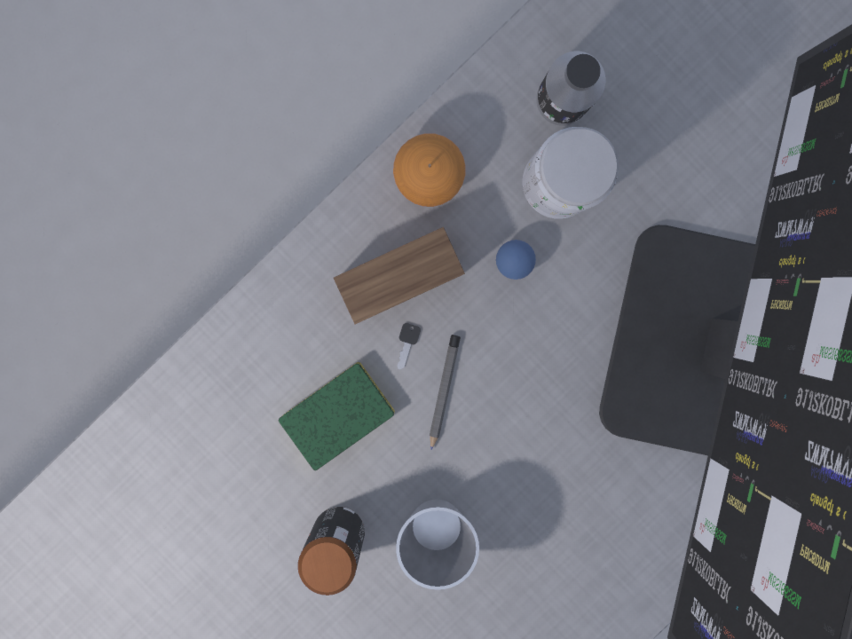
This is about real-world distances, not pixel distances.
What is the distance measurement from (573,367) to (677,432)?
123 millimetres

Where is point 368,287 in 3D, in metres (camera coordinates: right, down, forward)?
(-0.055, -0.031, 0.975)

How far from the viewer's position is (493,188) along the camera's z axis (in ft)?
3.39

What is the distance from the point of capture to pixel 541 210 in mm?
1000

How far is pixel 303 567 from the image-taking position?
35.84 inches

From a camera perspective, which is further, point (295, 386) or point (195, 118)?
point (195, 118)

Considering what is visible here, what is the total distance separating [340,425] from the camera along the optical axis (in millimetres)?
1016

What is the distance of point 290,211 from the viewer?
1791 mm

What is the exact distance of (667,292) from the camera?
3.367 feet

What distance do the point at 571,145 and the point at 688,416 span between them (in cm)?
32.1

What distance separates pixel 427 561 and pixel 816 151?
52.6 centimetres

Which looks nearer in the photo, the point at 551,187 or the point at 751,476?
the point at 751,476

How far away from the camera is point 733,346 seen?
908 millimetres

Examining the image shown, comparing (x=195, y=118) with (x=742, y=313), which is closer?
(x=742, y=313)

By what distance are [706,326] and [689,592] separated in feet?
0.91

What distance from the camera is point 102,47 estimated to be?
1.78 meters

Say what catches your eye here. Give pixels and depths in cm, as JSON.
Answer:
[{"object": "key", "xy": [407, 341], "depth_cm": 103.5}, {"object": "can", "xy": [332, 551], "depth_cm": 91.0}]

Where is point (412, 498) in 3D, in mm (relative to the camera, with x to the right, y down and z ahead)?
(-14, 184, 1043)
